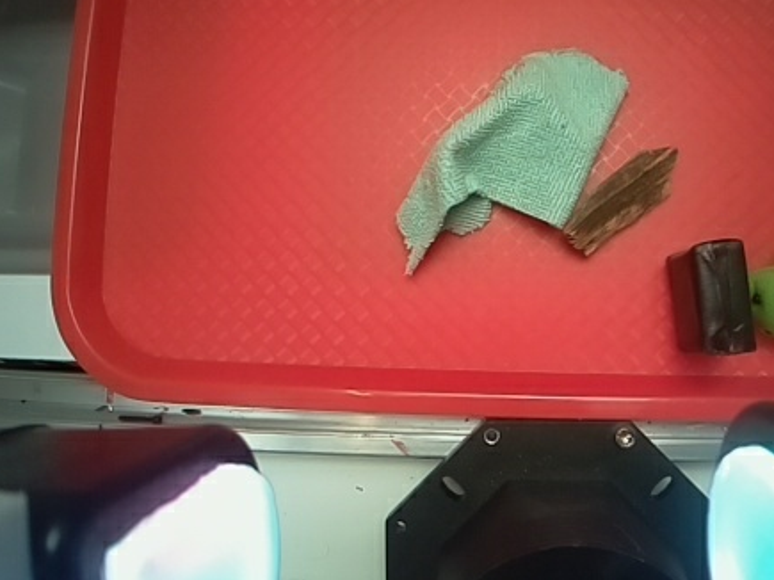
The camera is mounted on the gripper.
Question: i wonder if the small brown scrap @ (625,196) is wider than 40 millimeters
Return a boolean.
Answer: False

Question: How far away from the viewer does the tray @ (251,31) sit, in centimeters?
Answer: It's roughly 30 centimeters from the lens.

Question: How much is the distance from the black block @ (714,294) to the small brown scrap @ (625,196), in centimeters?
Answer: About 6 centimeters apart.

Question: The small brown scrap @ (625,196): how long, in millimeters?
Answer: 69 millimeters or so.

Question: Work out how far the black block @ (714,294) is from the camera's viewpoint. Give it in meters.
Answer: I'd say 0.25 meters.

